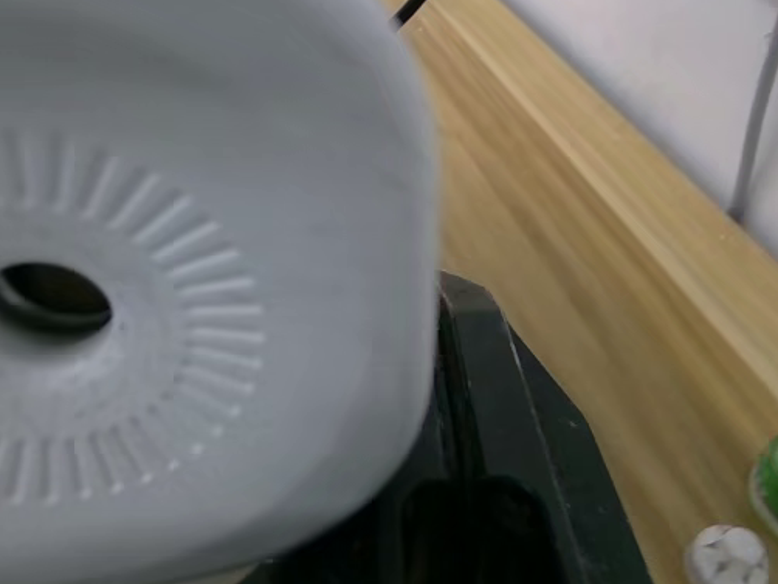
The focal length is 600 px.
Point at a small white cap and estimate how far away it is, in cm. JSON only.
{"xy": [724, 558], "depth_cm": 25.2}
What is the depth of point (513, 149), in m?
0.449
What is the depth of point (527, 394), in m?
0.066
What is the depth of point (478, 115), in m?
0.484
